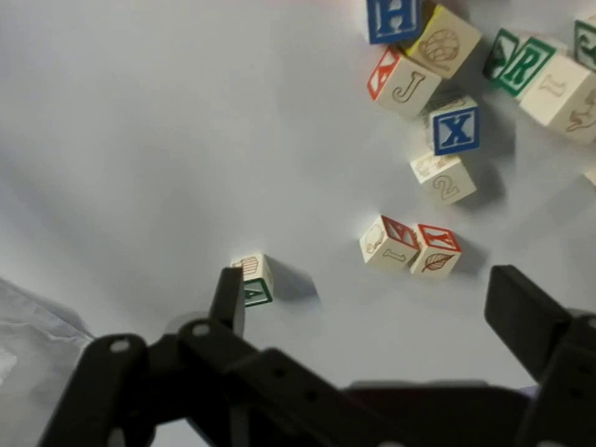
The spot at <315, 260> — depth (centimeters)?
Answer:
About 39 centimeters.
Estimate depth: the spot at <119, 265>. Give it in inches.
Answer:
About 15 inches.
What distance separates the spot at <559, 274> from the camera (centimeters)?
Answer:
About 41 centimeters.
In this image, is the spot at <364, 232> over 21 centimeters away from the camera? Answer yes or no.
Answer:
Yes.
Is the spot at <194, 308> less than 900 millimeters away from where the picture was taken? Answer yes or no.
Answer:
Yes.
